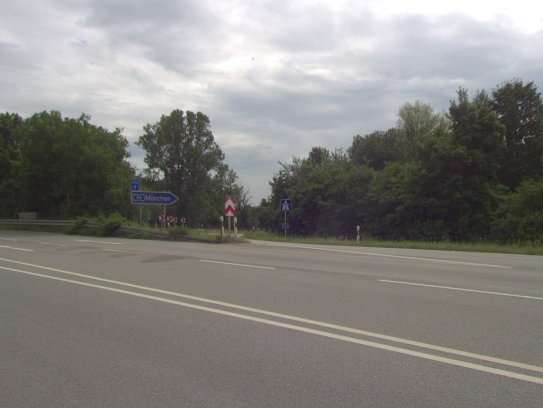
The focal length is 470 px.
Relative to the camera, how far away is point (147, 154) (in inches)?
2696

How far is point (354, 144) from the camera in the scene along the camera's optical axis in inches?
2123

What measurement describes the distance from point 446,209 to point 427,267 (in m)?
18.2

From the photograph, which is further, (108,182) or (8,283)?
(108,182)

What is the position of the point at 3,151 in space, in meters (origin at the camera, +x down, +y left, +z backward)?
(-4.64, 24.08, -42.63)

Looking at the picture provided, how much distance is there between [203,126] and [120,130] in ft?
124

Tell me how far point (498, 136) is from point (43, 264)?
26.9 metres

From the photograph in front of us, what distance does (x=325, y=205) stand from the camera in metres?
34.7

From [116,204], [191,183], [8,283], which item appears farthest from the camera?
[191,183]

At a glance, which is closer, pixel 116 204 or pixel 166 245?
pixel 166 245

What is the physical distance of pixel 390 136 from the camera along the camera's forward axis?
53.1 m

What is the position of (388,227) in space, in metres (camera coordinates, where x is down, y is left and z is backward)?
(1.59, -8.11, -32.06)

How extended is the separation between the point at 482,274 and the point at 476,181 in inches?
786

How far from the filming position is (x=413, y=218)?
30326 millimetres

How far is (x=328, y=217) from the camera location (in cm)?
3495

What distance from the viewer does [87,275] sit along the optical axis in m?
10.7

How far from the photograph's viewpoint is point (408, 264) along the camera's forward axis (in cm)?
1196

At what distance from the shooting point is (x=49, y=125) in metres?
31.6

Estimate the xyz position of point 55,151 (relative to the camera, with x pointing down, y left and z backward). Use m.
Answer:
(-3.42, 14.61, -32.03)

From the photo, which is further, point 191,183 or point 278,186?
point 191,183

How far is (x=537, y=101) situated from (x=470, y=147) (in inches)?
327

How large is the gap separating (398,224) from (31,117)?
25033 mm

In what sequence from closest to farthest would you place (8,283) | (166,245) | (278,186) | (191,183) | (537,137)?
(8,283) < (166,245) < (537,137) < (278,186) < (191,183)
